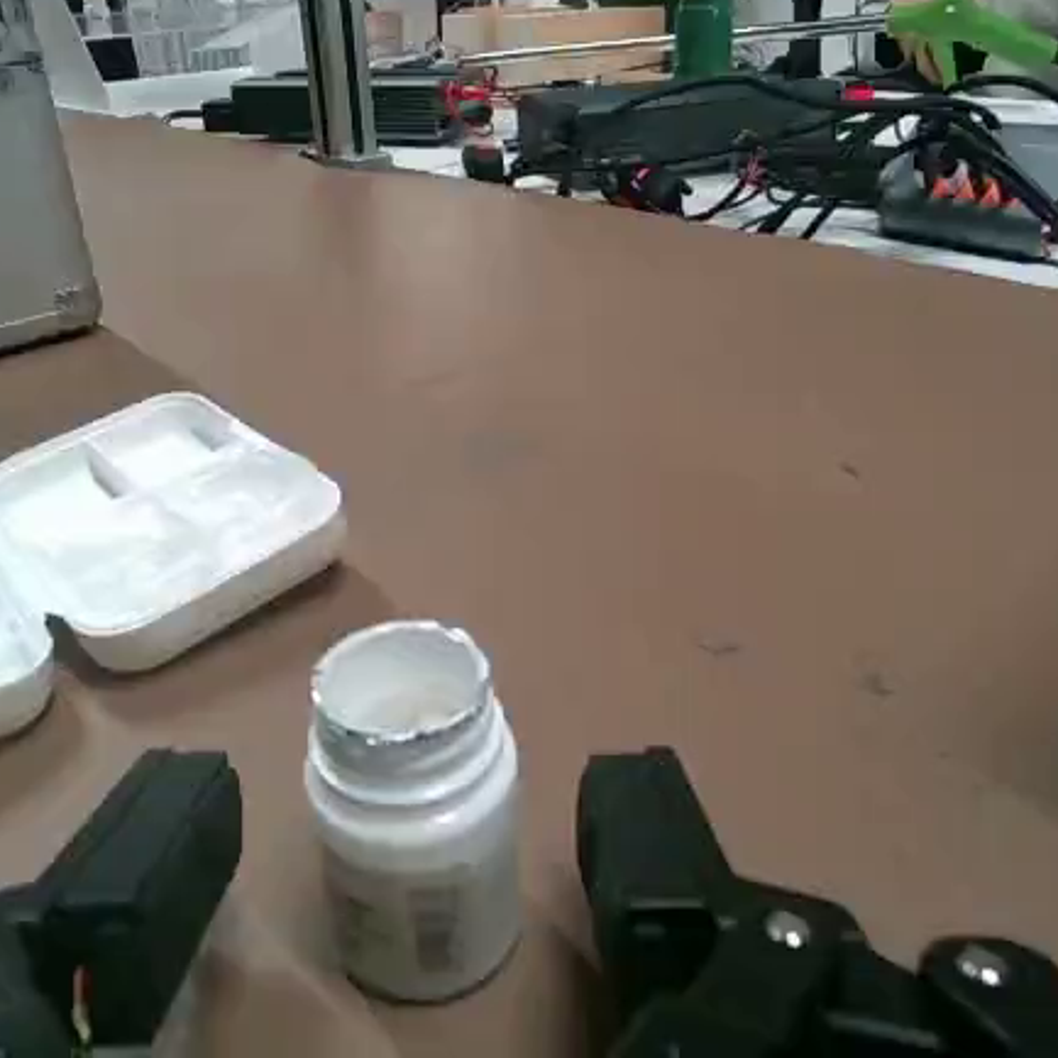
the bottle end-to-end length	6.0 centimeters
width across the bottle	3.0 centimeters
the bottle depth	13.1 centimeters
